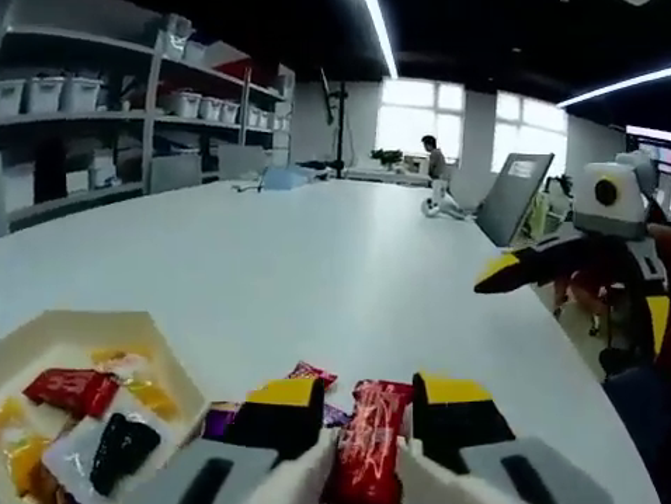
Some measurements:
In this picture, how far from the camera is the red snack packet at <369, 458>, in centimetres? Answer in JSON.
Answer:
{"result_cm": 10.3}
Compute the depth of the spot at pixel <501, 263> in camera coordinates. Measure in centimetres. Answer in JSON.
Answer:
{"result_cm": 23.2}
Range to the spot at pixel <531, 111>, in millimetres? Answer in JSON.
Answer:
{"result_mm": 4481}
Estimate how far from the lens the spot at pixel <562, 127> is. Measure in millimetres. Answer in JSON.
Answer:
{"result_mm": 4354}
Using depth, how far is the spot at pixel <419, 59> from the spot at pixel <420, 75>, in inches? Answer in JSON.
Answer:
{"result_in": 23.6}
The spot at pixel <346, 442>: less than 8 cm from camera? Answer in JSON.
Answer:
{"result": false}
